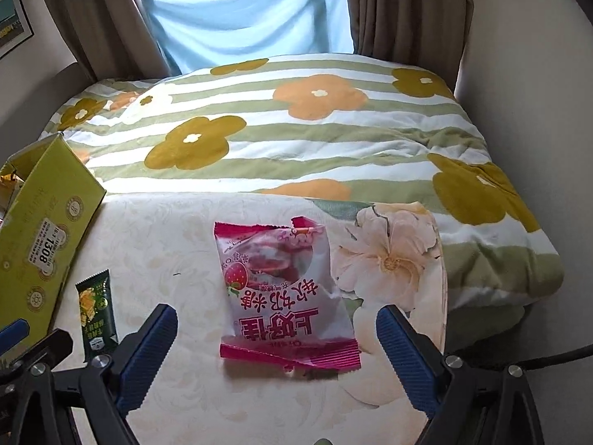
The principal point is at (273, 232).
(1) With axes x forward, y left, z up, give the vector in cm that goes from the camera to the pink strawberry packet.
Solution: (16.9, -1.0, -5.5)
